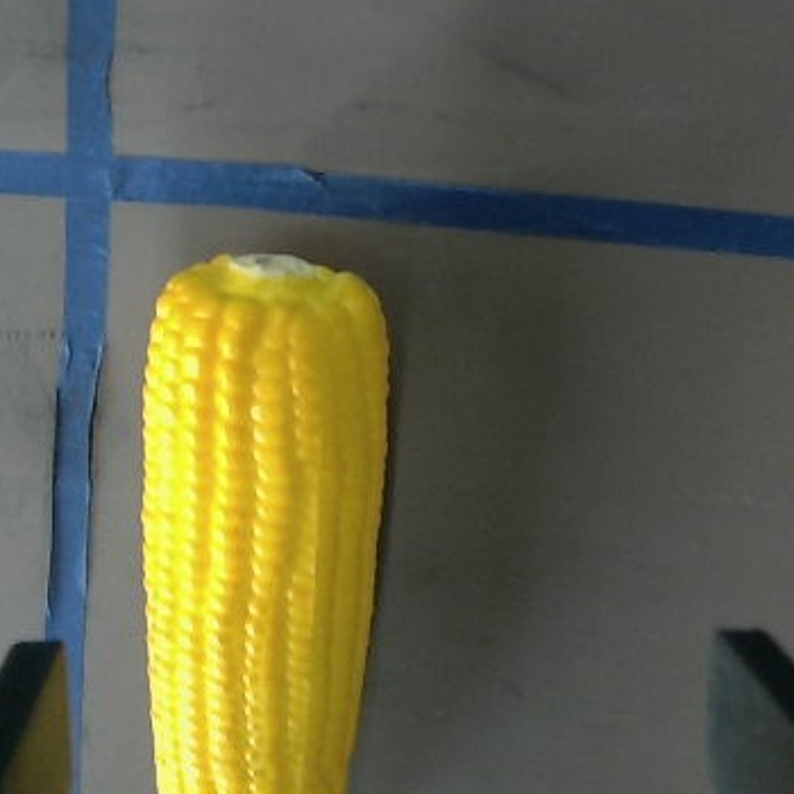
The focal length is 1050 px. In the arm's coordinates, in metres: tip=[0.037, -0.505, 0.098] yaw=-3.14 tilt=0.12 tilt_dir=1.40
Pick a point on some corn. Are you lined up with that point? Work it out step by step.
Corn: pixel (264, 402)
Going straight down, the gripper lands at: (364, 498)
Offset right in the image: about -0.020 m
Offset up in the image: about 0.023 m
Image right, in the arm's axes = (cos(yaw), sin(yaw)) = (cos(-3.14), sin(-3.14)) = (-1.000, -0.002)
Image up, in the arm's axes = (-sin(yaw), cos(yaw)) = (0.002, -1.000)
Move = offset right * image right + offset up * image up = -0.020 * (-1.000, -0.002) + 0.023 * (0.002, -1.000) = (0.020, -0.023) m
New position = tip + move = (0.037, -0.505) + (0.020, -0.023) = (0.057, -0.528) m
Distance to move = sqrt(0.020^2 + (-0.023)^2) = 0.030 m
Lined up (within 0.02 m)? 0.030 >= 0.02, so no
